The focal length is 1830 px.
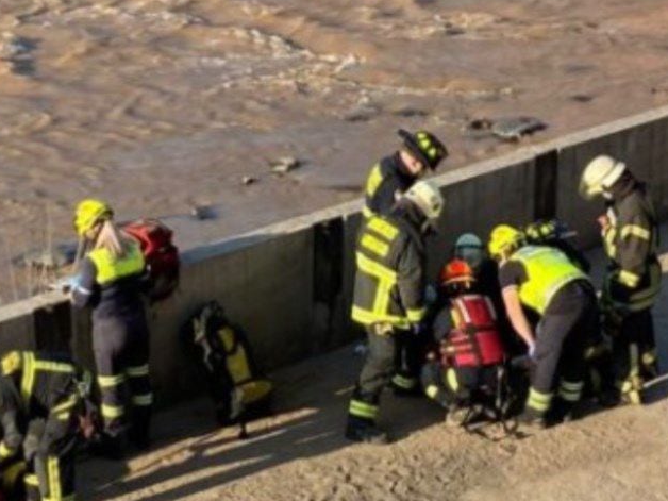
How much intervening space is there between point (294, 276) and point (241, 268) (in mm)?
580

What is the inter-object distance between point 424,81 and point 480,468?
30.1ft

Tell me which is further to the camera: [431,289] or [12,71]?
[12,71]

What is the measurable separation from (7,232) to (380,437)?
477 centimetres

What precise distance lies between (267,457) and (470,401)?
1394 mm

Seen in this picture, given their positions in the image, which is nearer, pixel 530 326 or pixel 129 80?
pixel 530 326

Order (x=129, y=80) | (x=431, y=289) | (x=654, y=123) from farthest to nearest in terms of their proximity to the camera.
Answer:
(x=129, y=80)
(x=654, y=123)
(x=431, y=289)

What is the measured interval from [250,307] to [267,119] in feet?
20.1

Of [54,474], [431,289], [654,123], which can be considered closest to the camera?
[54,474]

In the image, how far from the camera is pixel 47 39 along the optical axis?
21.3 metres

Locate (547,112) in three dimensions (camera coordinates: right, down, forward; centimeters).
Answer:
(218, -142, 1874)

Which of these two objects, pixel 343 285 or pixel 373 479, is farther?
pixel 343 285

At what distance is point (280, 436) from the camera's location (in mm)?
11648

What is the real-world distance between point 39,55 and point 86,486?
34.5ft

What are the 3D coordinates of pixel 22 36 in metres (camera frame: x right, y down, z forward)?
(-3.65, -2.51, 21.39)

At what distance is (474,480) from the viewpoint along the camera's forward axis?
36.5 ft

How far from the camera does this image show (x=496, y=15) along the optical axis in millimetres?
23057

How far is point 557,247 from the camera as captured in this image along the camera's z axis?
1228cm

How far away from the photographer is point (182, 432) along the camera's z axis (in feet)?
38.5

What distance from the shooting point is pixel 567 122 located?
60.2ft

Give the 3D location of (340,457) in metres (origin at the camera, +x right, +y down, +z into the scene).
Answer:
(0.04, 1.29, 11.34)

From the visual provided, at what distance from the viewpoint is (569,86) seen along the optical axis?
65.0 feet

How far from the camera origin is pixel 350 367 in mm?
12843
